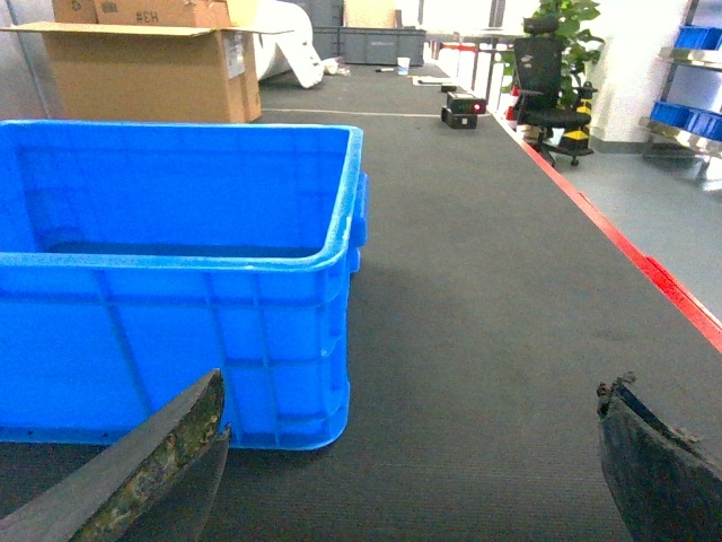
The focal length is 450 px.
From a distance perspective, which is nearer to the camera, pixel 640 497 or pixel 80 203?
pixel 640 497

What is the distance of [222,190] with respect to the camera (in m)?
0.559

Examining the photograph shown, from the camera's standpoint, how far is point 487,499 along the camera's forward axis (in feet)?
1.039

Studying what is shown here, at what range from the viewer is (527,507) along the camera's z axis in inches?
12.31

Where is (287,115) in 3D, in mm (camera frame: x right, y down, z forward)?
(-260, -515, 1415)

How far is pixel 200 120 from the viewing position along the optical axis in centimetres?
116.1

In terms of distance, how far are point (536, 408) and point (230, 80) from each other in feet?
3.581

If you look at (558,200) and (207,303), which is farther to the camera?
(558,200)

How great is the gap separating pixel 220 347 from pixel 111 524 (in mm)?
229

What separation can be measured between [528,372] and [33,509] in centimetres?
41.0

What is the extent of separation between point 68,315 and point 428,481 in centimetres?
26.3

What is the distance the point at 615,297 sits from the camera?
1.774 ft

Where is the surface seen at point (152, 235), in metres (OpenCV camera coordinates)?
(-0.288, -0.059, 0.596)

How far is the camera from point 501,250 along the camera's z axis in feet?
2.132

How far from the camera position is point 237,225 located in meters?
0.583

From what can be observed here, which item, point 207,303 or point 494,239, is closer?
point 207,303

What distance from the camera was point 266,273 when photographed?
0.254m

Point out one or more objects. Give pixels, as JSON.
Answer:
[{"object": "office chair", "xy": [549, 85]}]
